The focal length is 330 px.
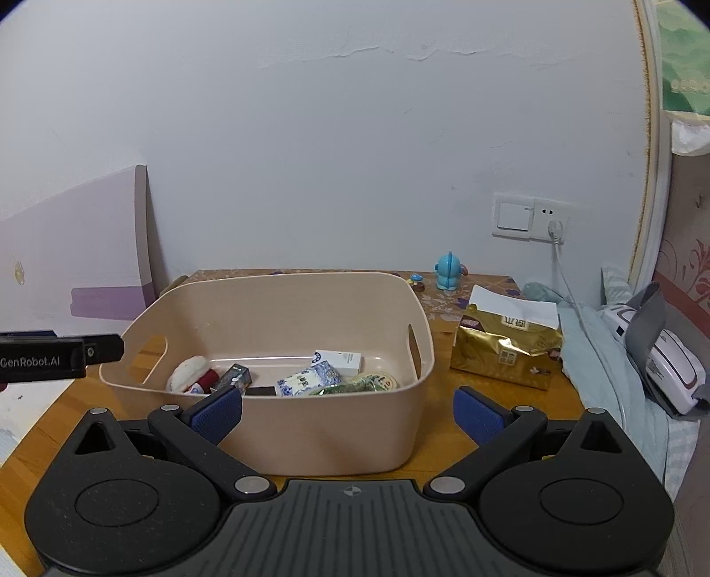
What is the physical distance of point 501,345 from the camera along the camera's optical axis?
0.353 meters

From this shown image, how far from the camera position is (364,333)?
411 millimetres

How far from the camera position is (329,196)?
2.074 feet

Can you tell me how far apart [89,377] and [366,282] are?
45.6cm

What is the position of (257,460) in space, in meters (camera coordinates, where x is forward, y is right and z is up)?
(0.249, -0.080, -0.123)

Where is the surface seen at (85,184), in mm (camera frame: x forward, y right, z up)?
(619, -720, 343)

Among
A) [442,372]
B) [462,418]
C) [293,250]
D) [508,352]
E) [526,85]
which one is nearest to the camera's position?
[462,418]

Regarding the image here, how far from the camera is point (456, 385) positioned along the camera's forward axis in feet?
1.242

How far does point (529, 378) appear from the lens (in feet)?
1.153

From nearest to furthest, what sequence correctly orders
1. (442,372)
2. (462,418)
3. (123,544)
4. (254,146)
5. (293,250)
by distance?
(123,544) < (462,418) < (442,372) < (254,146) < (293,250)

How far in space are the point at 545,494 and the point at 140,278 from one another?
834 mm

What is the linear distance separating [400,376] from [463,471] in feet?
1.033

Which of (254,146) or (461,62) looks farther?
(254,146)

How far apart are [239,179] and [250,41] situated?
1.019 ft

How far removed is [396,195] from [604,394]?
50.2cm

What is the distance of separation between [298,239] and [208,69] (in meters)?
0.445

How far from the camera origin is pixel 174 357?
1.196 ft

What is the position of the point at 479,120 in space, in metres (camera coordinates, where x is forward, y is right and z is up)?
(0.516, 0.236, 0.361)

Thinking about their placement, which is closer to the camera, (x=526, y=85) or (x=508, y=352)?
(x=508, y=352)

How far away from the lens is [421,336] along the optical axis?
0.289m

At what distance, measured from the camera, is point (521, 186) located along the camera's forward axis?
0.565 metres

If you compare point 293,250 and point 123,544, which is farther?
point 293,250

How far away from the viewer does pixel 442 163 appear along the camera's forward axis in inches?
22.45
